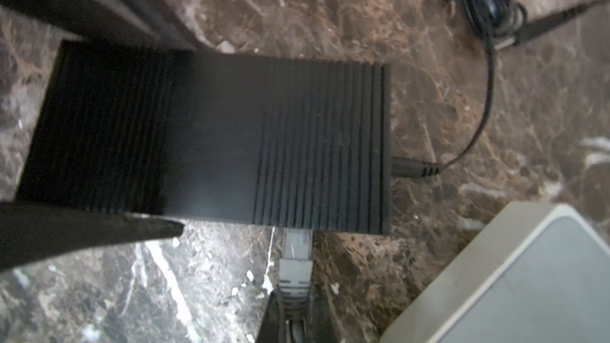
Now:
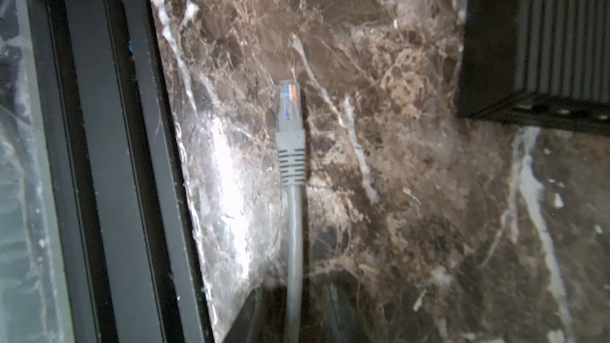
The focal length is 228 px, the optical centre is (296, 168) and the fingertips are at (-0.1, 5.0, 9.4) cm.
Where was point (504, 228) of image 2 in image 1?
[135, 276]
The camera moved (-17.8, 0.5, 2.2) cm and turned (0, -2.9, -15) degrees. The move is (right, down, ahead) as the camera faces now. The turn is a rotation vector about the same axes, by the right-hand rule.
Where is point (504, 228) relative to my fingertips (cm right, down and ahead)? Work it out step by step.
Same point in image 1: (135, 276)
Lens distortion: small
Corrected for the turn = (135, 276) rotated by (0, 2.9, 15) degrees = (130, 230)
Parallax in x = 130 - 504 = -374 px
Pixels from centre = 130 - 296 = -166 px
Depth = (focal length * move right - pixels from centre * move ahead) / parallax = (228 * (-17.8) - (-166) * 2.2) / (-374) = (-4058.4 - (-365.2)) / (-374) = -3693.2 / (-374) = 9.9 cm
Right of the camera: about 9.1 cm
Down from the camera: about 2.4 cm
From the fingertips = (right, down, depth) - fingertips = (9.1, 2.4, 9.9) - (-0.1, 5.0, 9.4) = (9.2, -2.6, 0.5) cm
Would closing now pinch that exact spot? no
